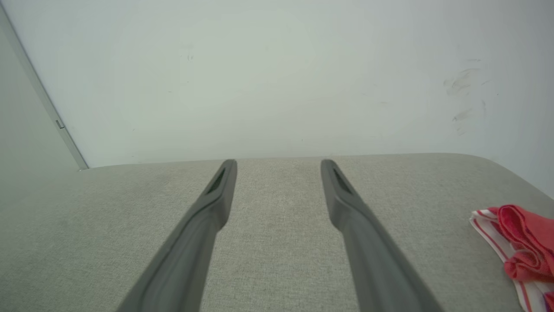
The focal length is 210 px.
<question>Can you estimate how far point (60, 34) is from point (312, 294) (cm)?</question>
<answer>About 103.5 centimetres, straight-line.</answer>
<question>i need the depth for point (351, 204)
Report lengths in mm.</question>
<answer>That's 82 millimetres.</answer>
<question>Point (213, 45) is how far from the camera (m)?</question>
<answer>I'd say 0.602 metres.</answer>
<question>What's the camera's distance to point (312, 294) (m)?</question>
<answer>0.211 metres from the camera.</answer>
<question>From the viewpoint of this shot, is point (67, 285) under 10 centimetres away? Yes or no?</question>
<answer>No.</answer>
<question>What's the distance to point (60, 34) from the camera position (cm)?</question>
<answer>Its depth is about 66.8 centimetres.</answer>
